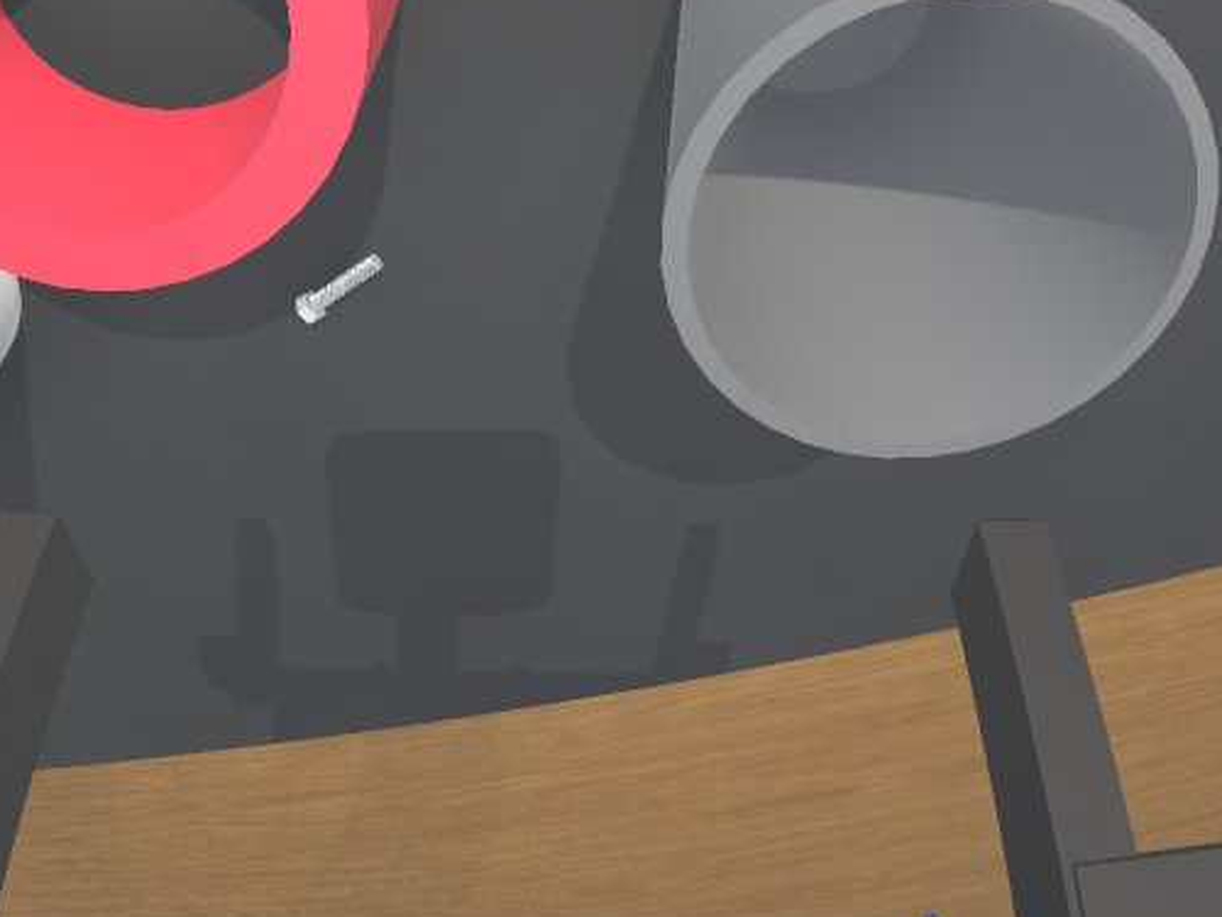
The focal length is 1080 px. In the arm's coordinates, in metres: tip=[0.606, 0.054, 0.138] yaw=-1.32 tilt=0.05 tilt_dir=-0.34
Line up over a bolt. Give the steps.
Bolt: pixel (336, 289)
Spot straight below the gripper: (534, 60)
Offset right in the picture ≈ -0.046 m
Offset up in the picture ≈ -0.050 m
Picture right, in the arm's axes = (cos(yaw), sin(yaw)) = (cos(-1.32), sin(-1.32)) = (0.248, -0.969)
Picture up, in the arm's axes = (-sin(yaw), cos(yaw)) = (0.969, 0.248)
Move = offset right × picture right + offset up × picture up = -0.046 × (0.248, -0.969) + (-0.050) × (0.969, 0.248) = (-0.060, 0.032) m
New position = tip + move = (0.606, 0.054) + (-0.060, 0.032) = (0.546, 0.086) m
Distance to move = √((-0.060)² + 0.032²) = 0.068 m
Lined up before the move (within 0.02 m)? 0.068 ≥ 0.02, so no
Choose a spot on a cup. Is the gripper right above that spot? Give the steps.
Cup: pixel (920, 174)
Spot straight below the gripper: (534, 60)
Offset right in the picture ≈ 0.067 m
Offset up in the picture ≈ -0.004 m
Picture right, in the arm's axes = (cos(yaw), sin(yaw)) = (cos(-1.32), sin(-1.32)) = (0.248, -0.969)
Picture up, in the arm's axes = (-sin(yaw), cos(yaw)) = (0.969, 0.248)
Move = offset right × picture right + offset up × picture up = 0.067 × (0.248, -0.969) + (-0.004) × (0.969, 0.248) = (0.013, -0.066) m
New position = tip + move = (0.606, 0.054) + (0.013, -0.066) = (0.619, -0.012) m
Distance to move = √(0.013² + (-0.066)²) = 0.067 m
Lined up (within 0.02 m)? 0.067 ≥ 0.02, so no
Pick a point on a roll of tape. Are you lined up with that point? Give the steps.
Roll of tape: pixel (62, 143)
Spot straight below the gripper: (534, 60)
Offset right in the picture ≈ -0.091 m
Offset up in the picture ≈ 0.000 m
Picture right, in the arm's axes = (cos(yaw), sin(yaw)) = (cos(-1.32), sin(-1.32)) = (0.248, -0.969)
Picture up, in the arm's axes = (-sin(yaw), cos(yaw)) = (0.969, 0.248)
Move = offset right × picture right + offset up × picture up = -0.091 × (0.248, -0.969) + 0.000 × (0.969, 0.248) = (-0.023, 0.088) m
New position = tip + move = (0.606, 0.054) + (-0.023, 0.088) = (0.583, 0.142) m
Distance to move = √((-0.023)² + 0.088²) = 0.091 m
Lined up (within 0.02 m)? 0.091 ≥ 0.02, so no
